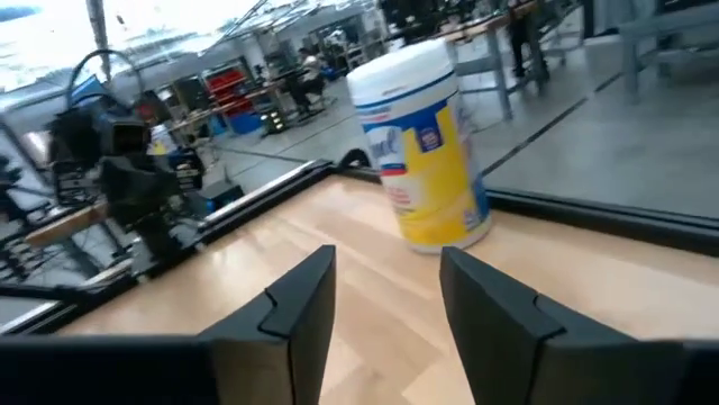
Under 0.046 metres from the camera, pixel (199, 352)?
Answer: yes
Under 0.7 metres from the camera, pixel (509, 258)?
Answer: yes
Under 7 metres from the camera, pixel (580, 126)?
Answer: yes
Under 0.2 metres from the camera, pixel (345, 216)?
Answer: no
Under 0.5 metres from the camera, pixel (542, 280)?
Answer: yes
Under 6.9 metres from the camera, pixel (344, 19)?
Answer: yes
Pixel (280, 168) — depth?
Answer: I'd say 4.376 metres.
